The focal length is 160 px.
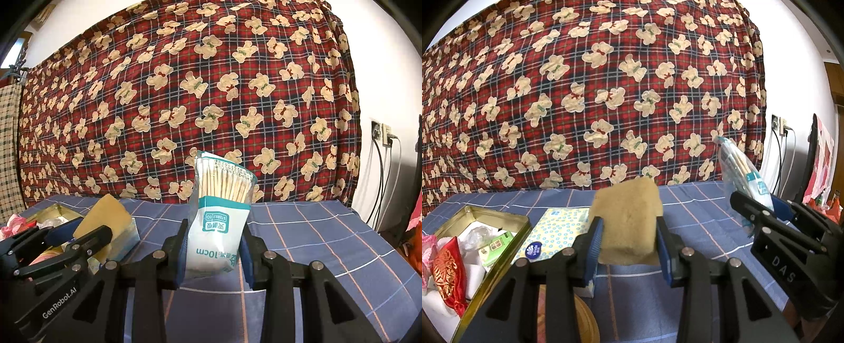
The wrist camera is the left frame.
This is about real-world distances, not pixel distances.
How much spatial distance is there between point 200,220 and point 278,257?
0.053 meters

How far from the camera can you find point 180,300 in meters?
0.160

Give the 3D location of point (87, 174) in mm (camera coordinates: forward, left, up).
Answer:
(440, 438, 27)

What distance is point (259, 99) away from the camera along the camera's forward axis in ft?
1.240

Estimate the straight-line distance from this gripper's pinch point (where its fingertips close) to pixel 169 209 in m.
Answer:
0.320

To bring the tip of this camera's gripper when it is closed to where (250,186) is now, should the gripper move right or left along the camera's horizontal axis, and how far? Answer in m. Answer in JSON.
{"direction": "right", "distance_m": 0.031}

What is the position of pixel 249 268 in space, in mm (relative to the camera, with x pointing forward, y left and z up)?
(74, -19, -44)

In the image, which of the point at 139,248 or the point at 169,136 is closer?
the point at 139,248

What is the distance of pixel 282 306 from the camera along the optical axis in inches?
1.67

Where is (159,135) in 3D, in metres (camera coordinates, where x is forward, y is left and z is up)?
(0.406, 0.142, 0.121)

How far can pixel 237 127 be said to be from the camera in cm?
40.5

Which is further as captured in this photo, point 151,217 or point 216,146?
point 216,146

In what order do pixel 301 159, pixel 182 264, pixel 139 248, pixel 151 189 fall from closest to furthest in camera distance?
pixel 182 264 < pixel 139 248 < pixel 301 159 < pixel 151 189

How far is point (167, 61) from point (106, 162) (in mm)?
351

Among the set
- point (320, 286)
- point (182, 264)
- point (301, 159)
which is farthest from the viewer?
point (301, 159)

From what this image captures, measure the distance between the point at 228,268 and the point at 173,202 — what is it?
1.325 ft

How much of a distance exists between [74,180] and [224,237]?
2.148ft

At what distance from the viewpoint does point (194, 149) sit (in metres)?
0.422

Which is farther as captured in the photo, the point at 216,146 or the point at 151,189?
the point at 151,189

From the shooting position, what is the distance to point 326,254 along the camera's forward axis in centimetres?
21.5

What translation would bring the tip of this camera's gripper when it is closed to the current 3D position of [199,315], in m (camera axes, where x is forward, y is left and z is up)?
(0.010, 0.017, -0.118)

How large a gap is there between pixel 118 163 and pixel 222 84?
0.373 m

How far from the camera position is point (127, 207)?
0.416 m

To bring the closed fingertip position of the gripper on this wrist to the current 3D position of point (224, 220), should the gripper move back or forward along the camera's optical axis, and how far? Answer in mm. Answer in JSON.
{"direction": "back", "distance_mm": 29}

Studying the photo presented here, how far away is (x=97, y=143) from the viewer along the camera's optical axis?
1.332 feet

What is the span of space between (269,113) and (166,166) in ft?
1.034

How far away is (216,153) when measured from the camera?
42.7cm
